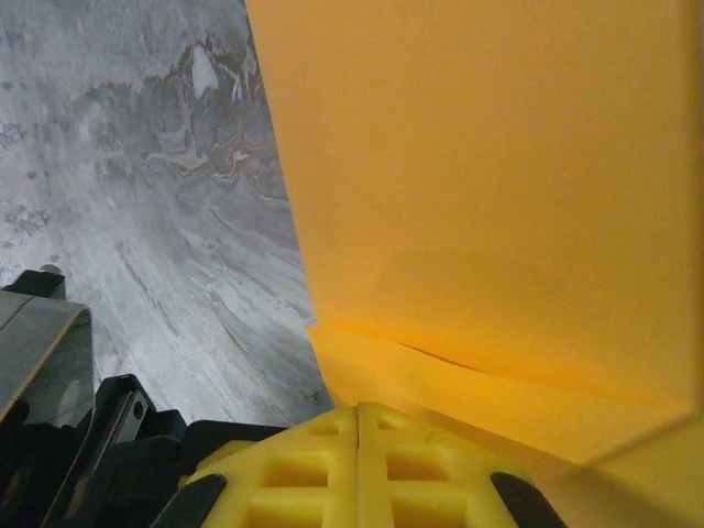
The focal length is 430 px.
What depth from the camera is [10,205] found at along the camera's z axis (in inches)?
22.17

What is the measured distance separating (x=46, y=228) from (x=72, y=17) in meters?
0.409

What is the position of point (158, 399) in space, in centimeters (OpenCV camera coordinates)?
(-16.2, 11.2, 35.4)

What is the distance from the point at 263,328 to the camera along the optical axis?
173 millimetres

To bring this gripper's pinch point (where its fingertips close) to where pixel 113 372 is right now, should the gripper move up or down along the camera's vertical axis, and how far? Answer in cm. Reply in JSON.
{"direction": "down", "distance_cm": 9.4}

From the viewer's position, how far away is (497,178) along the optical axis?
7.7 centimetres

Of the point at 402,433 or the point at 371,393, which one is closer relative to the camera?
the point at 402,433

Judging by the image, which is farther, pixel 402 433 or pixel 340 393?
pixel 340 393

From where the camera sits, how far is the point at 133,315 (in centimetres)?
35.1

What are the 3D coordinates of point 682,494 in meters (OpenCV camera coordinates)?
(0.053, 0.037, 0.069)

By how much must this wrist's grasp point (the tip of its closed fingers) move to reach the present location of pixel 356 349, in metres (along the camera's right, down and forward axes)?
(0.000, -0.012, 0.027)

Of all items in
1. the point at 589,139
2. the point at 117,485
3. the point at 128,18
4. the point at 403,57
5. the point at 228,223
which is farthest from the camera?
the point at 128,18

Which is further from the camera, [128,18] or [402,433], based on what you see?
[128,18]

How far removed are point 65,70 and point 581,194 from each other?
397 mm

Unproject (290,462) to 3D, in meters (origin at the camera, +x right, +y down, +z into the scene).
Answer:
(-0.010, 0.033, 0.071)

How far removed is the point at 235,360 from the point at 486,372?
0.466ft

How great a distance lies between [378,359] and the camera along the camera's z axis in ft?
0.373

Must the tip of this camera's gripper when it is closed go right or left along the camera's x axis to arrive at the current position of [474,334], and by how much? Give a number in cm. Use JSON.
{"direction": "right", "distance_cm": 2.5}

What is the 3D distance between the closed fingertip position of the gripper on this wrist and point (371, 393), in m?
0.025

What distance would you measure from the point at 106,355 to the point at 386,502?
0.568m

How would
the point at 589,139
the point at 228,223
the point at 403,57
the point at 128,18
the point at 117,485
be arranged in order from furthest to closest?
the point at 128,18 > the point at 228,223 > the point at 117,485 > the point at 403,57 > the point at 589,139

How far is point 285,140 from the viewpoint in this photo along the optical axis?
0.403ft

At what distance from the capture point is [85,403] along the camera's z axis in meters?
0.114

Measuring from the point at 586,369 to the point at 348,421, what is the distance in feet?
0.145

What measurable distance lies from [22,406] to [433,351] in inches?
3.27

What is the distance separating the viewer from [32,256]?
585 millimetres

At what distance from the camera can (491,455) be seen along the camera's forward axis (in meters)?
0.068
